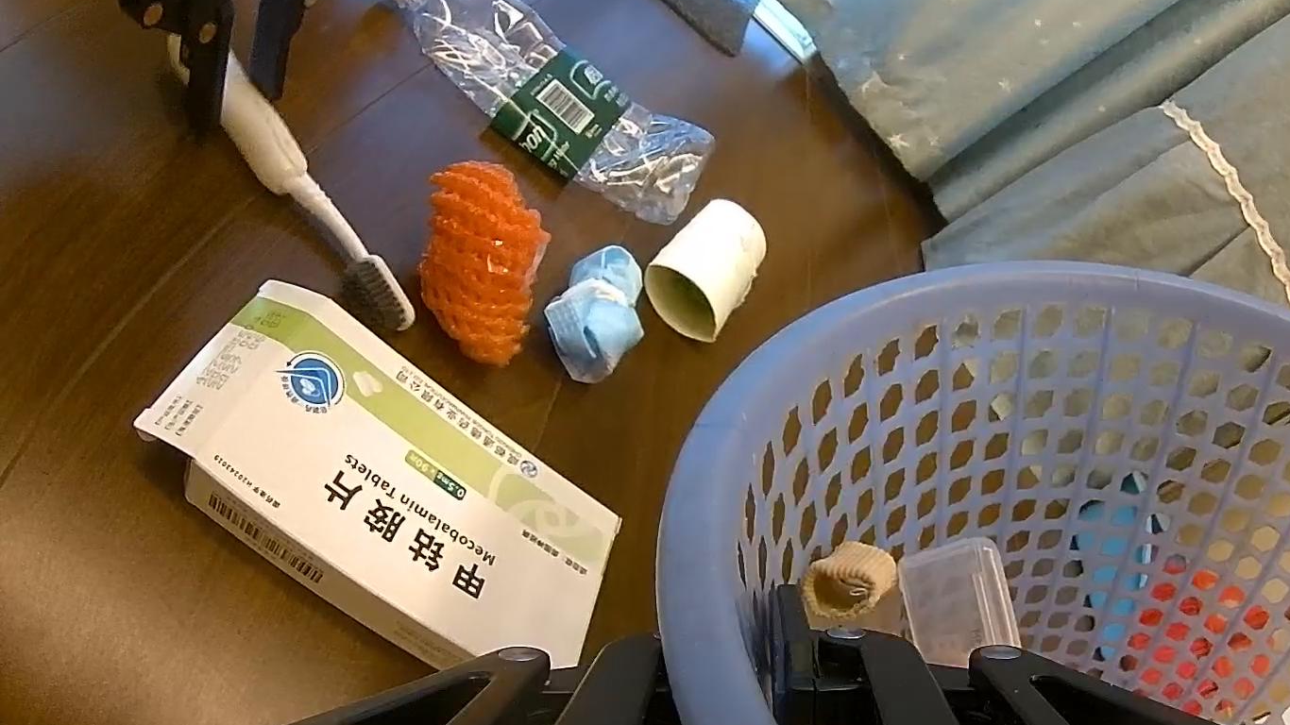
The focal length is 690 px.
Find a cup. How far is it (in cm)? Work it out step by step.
Pixel: (705, 267)
Opposite edges: (670, 241), (745, 295)
Size in the image = sqrt((745 - 670)^2 + (295 - 241)^2) = 92 px
True size: about 5.6 cm
Distance from the camera = focal length * true size / size in the image = 690 * 5.6 / 92 = 42.0 cm
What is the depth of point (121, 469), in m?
0.149
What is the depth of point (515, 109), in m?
0.357
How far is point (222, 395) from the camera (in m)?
0.167
